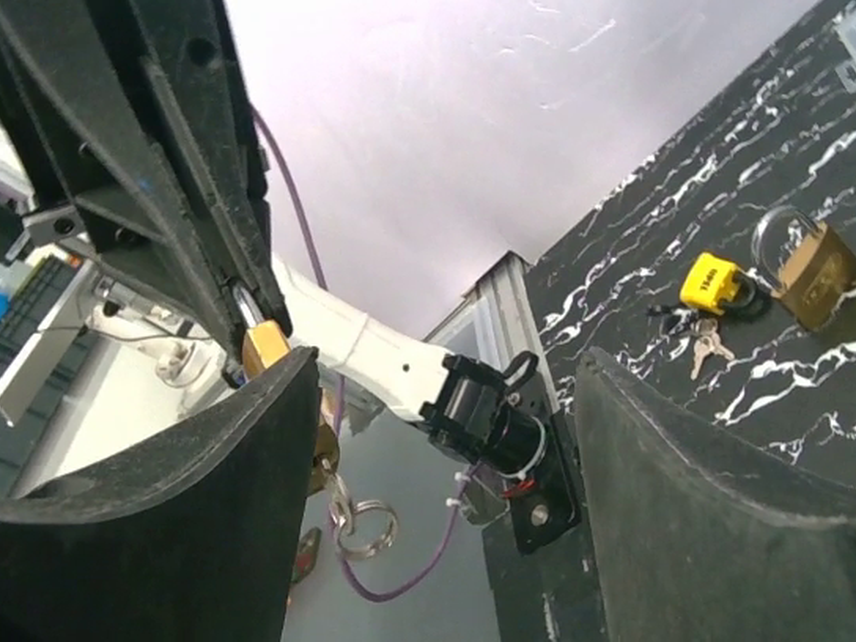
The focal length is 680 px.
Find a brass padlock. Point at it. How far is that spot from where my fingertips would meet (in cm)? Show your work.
Where the fingertips would meet: pixel (419, 352), depth ≈ 14.9 cm
Brass padlock: pixel (819, 271), depth ≈ 49.8 cm
Forward = object depth - fingertip depth = 49.8 - 14.9 = 34.9 cm
Right of the fingertips ≈ 27.4 cm
Down from the fingertips ≈ -1.8 cm
Distance = √(forward² + right² + down²) = √(34.9² + 27.4² + (-1.8)²) = 44.4 cm
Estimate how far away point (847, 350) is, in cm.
48.7
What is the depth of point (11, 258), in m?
0.960
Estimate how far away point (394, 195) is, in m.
0.863
